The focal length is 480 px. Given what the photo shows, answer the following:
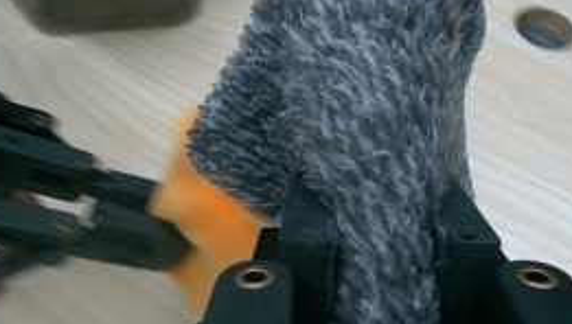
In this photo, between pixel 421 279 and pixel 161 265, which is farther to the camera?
pixel 161 265

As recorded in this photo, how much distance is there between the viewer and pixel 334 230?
3.08 inches

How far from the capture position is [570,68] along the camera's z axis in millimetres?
338

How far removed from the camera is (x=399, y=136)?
78mm

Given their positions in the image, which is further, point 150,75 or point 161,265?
point 150,75

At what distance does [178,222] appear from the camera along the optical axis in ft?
0.575

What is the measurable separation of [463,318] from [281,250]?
0.032 metres

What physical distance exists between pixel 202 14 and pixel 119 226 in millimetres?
241

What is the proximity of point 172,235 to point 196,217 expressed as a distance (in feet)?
0.044

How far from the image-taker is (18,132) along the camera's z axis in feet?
0.588

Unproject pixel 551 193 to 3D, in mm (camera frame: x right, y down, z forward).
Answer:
(164, 20, 281)

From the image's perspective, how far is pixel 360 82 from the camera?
0.080 metres

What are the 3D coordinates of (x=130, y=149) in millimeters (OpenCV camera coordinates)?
(-95, -7, 304)

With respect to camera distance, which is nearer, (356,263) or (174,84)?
(356,263)

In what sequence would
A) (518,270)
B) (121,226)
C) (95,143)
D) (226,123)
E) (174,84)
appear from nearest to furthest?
(518,270), (226,123), (121,226), (95,143), (174,84)

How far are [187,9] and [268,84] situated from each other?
0.946 feet

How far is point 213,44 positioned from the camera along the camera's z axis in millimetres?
352

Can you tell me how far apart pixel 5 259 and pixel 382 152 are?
4.96 inches

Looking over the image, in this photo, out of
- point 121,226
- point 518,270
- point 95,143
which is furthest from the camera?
point 95,143

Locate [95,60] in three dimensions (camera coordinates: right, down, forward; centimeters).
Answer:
(-13.2, -7.1, 34.5)

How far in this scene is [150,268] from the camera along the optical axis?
183mm

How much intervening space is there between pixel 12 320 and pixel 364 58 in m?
0.245

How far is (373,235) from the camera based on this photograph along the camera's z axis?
0.076 metres
